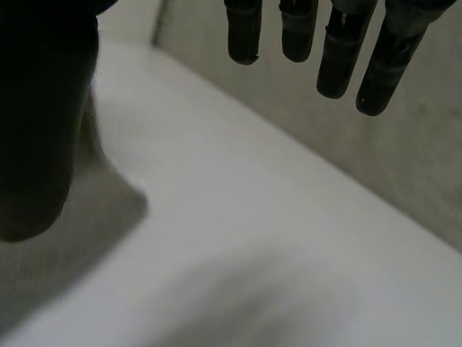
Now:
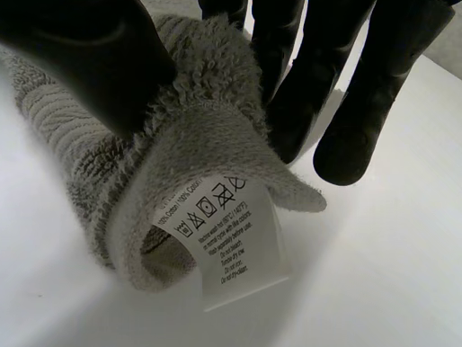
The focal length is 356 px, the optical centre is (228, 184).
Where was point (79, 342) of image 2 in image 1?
out of view
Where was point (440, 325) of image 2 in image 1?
out of view
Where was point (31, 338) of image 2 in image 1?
out of view
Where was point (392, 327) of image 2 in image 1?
out of view
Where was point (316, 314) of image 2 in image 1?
out of view
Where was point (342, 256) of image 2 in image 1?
out of view
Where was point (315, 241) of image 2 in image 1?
out of view
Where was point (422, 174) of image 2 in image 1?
out of view
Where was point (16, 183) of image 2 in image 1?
out of view
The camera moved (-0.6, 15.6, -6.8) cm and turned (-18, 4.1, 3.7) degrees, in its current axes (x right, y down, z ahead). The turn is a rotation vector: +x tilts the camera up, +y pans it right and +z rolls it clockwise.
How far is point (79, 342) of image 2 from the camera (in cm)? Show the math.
Same point in image 1: out of view, so can't triangulate
Depth ≈ 20.4 cm
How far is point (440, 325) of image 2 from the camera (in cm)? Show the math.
Same point in image 1: out of view, so can't triangulate
Depth ≈ 28.5 cm
